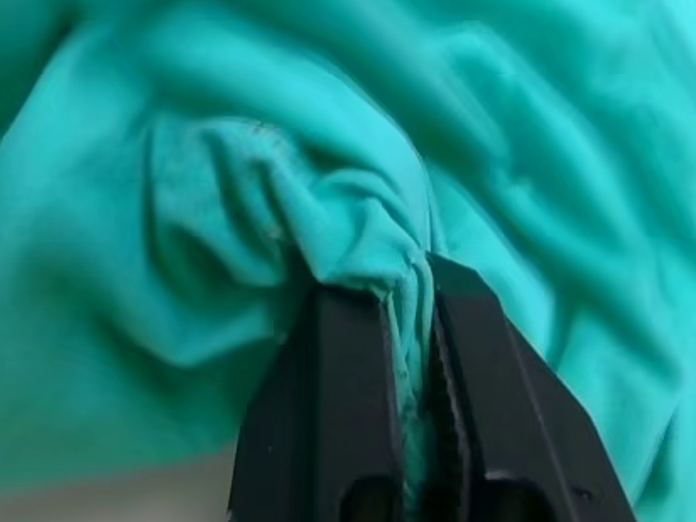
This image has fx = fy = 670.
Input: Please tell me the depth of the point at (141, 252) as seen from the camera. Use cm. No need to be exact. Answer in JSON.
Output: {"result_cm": 8}
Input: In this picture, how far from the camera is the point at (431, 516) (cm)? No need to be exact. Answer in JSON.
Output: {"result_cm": 7}
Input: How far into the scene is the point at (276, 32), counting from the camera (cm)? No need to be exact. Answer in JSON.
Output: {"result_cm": 10}
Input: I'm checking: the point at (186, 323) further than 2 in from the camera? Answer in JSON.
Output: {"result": true}
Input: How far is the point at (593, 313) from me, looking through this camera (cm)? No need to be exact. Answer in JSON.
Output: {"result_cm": 15}
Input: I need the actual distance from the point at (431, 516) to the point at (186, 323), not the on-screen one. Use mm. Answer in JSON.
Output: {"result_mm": 35}
